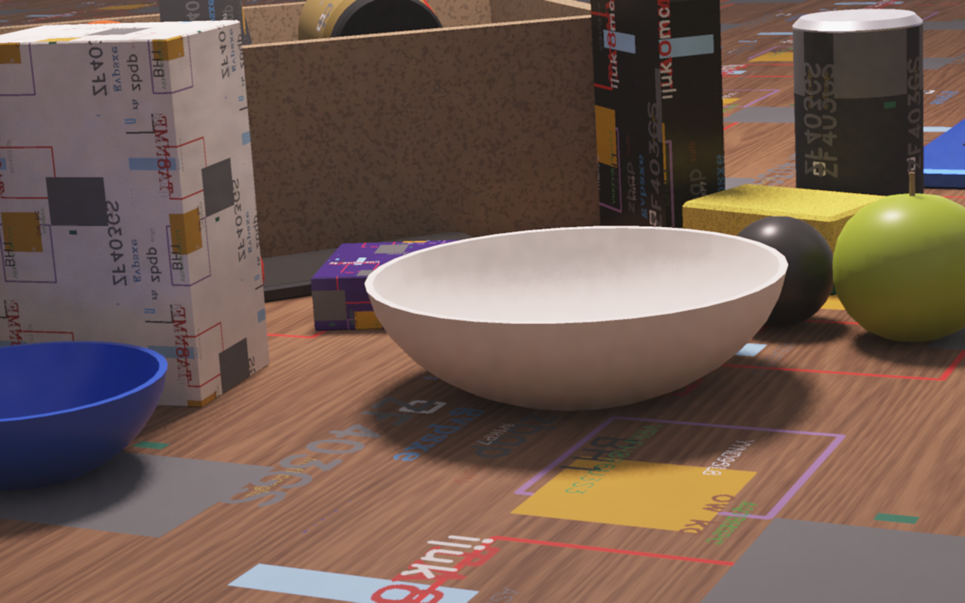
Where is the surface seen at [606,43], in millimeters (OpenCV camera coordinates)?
(67, -139, 1055)

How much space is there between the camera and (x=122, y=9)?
2.82 m

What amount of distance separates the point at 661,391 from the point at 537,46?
14.79 inches

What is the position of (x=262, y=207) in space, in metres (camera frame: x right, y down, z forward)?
(-0.120, -0.051, 1.072)

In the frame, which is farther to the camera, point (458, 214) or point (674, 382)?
point (458, 214)

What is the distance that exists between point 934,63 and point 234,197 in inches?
40.90

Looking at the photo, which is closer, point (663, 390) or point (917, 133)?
point (663, 390)

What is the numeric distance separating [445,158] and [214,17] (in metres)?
0.15

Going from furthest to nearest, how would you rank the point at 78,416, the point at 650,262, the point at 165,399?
the point at 650,262 > the point at 165,399 > the point at 78,416

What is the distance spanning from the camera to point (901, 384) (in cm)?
79.1

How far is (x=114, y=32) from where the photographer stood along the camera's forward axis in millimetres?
818

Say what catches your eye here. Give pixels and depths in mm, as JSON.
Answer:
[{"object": "bowl", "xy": [577, 292], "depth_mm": 881}]

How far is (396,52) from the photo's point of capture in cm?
107.5

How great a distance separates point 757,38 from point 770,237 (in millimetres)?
1172

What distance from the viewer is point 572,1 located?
1201 mm

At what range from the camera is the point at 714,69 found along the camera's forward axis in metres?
1.01

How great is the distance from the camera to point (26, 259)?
0.83 m

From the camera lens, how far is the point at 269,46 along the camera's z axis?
1.05 meters
